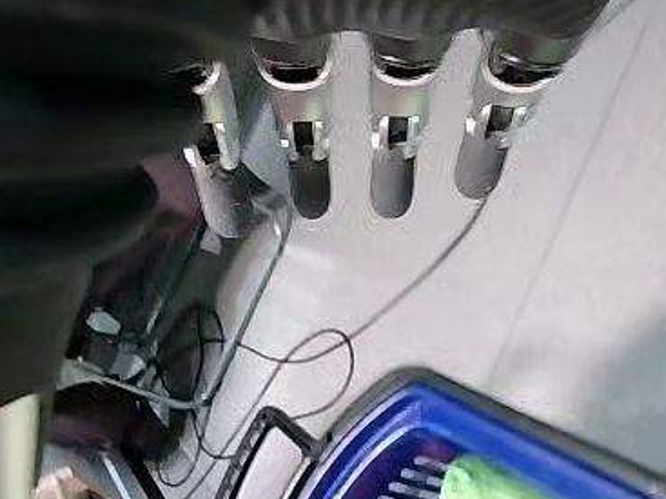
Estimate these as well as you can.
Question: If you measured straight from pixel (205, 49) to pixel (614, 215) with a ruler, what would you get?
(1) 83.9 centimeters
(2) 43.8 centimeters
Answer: 1

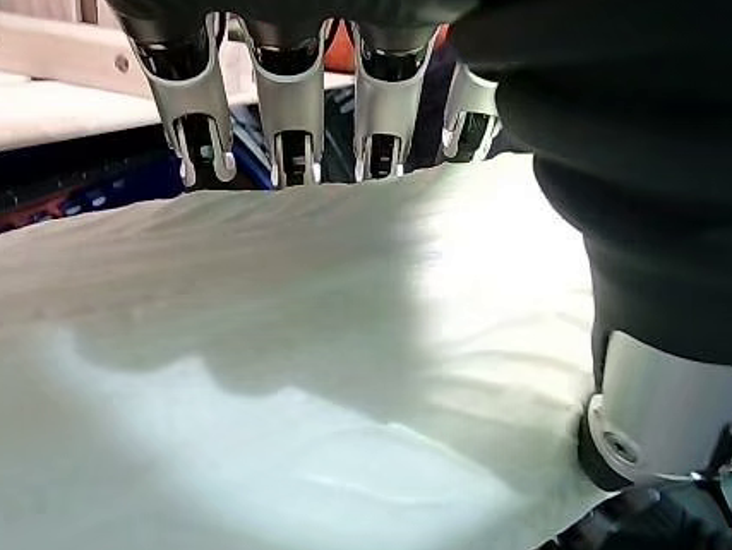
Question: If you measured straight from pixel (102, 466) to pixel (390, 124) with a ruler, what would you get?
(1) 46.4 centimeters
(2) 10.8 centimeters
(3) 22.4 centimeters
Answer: 2

